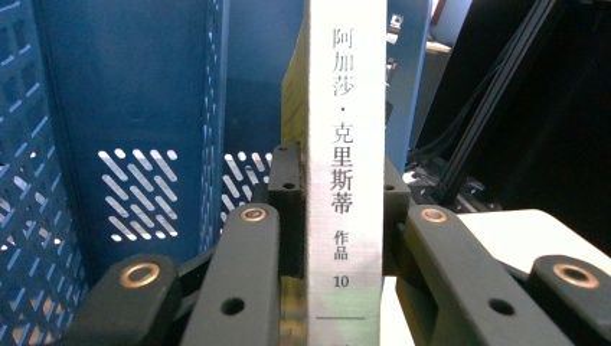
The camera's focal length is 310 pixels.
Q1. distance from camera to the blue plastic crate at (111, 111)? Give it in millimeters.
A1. 194 millimeters.

